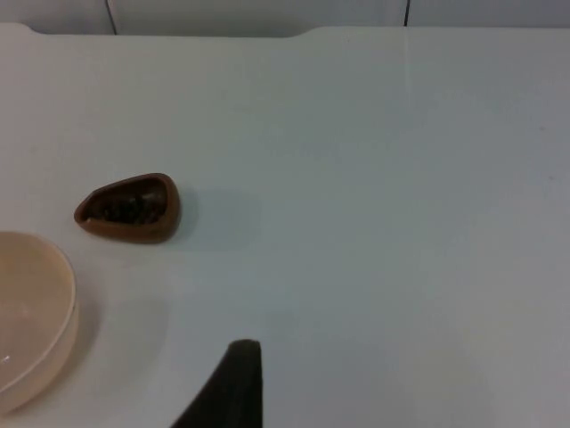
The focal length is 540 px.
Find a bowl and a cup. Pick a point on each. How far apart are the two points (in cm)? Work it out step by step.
Bowl: pixel (31, 312), depth ~ 45.3 cm
Cup: pixel (134, 231), depth ~ 48.6 cm
Gap in the image plane ~ 10.1 cm
Depth gap = 48.6 - 45.3 = 3.3 cm
Straight-line distance = sqrt(gap in the image plane**2 + depth gap**2) = sqrt(10.1**2 + 3.3**2) = 10.6 cm
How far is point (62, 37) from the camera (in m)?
0.738
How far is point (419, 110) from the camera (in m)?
0.607
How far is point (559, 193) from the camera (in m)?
0.517
